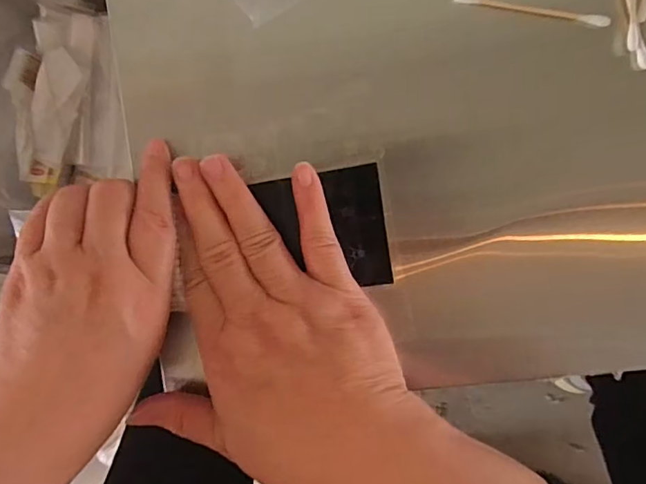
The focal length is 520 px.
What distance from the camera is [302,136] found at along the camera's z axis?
0.859 ft

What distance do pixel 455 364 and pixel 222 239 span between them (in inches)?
6.24

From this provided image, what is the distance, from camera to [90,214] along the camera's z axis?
236 millimetres

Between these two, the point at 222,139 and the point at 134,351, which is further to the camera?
the point at 222,139

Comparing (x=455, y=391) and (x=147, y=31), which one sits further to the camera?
(x=455, y=391)

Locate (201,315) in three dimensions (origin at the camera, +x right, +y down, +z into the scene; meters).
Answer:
(-0.059, 0.035, 0.249)

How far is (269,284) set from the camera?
0.246 metres

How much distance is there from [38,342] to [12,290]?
3.0 centimetres

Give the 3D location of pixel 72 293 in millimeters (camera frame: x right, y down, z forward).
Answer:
(-111, 23, 225)

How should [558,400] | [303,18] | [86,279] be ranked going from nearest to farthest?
[86,279] → [303,18] → [558,400]

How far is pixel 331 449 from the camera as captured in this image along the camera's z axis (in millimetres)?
227

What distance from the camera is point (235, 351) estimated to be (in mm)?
241

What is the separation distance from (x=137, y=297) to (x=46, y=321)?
0.039m

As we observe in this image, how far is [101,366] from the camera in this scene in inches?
8.99

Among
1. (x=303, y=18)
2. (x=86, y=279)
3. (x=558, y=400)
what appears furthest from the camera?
(x=558, y=400)

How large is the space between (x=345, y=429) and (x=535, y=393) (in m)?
0.608

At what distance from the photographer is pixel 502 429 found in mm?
798

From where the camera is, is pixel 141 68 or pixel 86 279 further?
pixel 141 68

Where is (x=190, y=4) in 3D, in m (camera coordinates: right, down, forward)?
(-0.069, -0.123, 0.258)

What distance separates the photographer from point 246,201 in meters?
0.249

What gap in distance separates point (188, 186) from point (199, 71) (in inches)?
2.53

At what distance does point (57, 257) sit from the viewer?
22.7 cm

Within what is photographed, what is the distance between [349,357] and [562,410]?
23.97 inches
